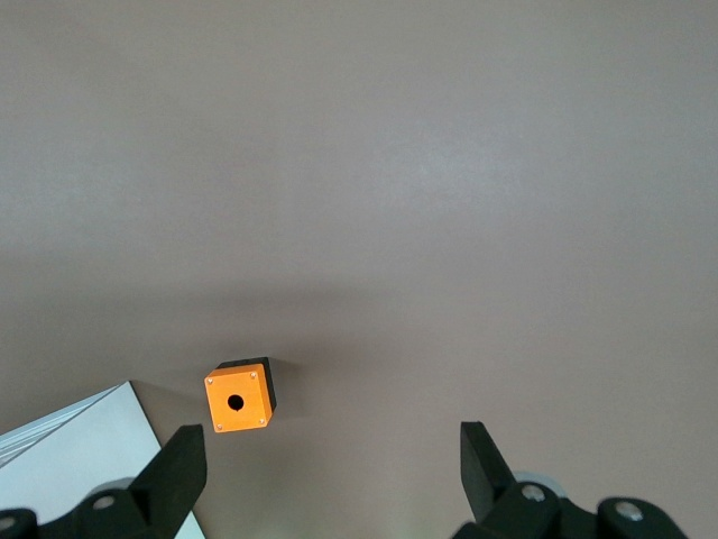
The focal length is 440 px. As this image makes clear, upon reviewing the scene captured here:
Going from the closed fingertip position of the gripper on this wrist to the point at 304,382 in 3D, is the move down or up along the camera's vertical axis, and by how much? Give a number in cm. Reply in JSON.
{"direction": "down", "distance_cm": 10.2}

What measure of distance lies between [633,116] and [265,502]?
29.85 inches

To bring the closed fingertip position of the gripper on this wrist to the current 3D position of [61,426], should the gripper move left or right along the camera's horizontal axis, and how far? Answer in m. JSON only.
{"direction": "left", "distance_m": 0.327}

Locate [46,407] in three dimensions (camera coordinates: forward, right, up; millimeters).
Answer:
(647, -474, -204)

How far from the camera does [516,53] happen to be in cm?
56.2

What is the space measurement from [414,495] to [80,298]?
573 mm

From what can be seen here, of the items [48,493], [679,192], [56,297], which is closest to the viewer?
[48,493]

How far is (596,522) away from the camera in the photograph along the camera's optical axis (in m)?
0.10

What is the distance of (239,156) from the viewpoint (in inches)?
23.30

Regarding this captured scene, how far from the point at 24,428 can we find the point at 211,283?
14.02 inches

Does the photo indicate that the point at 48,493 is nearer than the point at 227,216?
Yes

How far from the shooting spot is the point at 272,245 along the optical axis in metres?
0.61

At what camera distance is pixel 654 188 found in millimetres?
579

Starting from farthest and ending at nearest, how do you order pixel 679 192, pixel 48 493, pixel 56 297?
1. pixel 56 297
2. pixel 679 192
3. pixel 48 493

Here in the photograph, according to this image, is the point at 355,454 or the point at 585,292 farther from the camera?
the point at 355,454

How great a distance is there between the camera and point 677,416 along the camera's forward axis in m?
0.62

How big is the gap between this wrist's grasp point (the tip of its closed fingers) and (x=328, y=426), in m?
0.51

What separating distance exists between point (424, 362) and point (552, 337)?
0.602 feet

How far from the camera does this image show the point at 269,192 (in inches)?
23.50

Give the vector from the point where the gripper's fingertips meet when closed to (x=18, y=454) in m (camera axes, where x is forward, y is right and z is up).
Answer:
(0.261, -0.328, -0.120)

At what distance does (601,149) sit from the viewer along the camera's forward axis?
22.62 inches

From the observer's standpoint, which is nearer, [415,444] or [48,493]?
[48,493]

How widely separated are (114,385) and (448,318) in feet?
1.64

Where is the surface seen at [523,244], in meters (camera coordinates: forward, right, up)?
(0.595, 0.222, 0.037)

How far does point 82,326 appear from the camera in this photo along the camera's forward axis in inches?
24.80

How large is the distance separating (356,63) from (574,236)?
1.232 ft

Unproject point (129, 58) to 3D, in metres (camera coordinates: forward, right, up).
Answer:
(0.579, -0.313, 0.286)
